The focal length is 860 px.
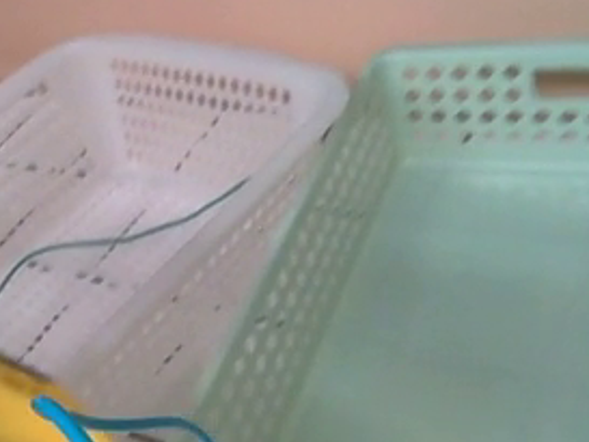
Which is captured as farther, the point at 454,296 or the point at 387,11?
the point at 387,11

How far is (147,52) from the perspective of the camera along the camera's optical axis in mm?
585

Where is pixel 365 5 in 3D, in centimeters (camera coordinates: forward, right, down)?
(62.9, 4.7, -15.1)

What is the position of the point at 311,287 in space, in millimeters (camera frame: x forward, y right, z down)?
(468, 8, 36)

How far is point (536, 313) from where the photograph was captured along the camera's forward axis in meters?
0.471

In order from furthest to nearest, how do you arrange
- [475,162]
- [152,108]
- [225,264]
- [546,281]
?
1. [152,108]
2. [475,162]
3. [546,281]
4. [225,264]

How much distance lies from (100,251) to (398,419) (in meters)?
0.256

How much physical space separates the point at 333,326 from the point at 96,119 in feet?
0.872

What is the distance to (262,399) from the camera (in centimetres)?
41.6

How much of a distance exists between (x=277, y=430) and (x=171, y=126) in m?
0.255

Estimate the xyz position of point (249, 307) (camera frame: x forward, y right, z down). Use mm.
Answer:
(404, -22, 41)

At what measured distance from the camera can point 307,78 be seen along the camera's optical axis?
505mm

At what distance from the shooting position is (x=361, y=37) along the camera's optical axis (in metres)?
0.648

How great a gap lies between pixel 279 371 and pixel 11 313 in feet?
0.734

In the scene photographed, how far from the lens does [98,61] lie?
61.5 cm

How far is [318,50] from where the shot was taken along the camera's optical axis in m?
0.672

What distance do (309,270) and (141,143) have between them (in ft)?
0.737

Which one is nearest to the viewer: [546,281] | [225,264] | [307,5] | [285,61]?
[225,264]

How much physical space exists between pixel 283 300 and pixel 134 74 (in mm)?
243

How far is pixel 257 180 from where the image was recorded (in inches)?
17.35

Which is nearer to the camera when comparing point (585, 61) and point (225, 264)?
point (225, 264)

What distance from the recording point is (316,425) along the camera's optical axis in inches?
17.43

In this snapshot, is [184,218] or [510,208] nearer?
[510,208]
